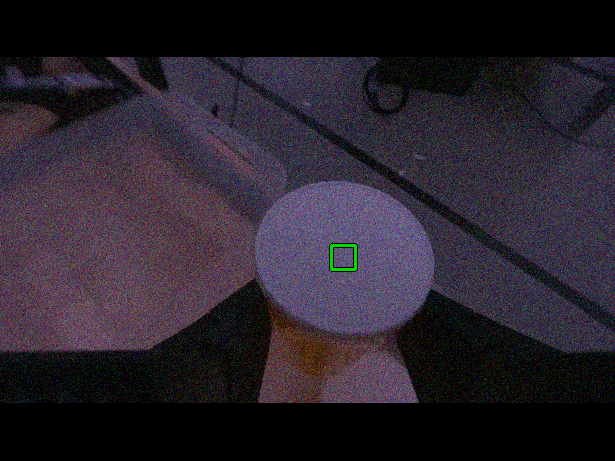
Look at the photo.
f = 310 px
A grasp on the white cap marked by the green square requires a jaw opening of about 0.04 meters.
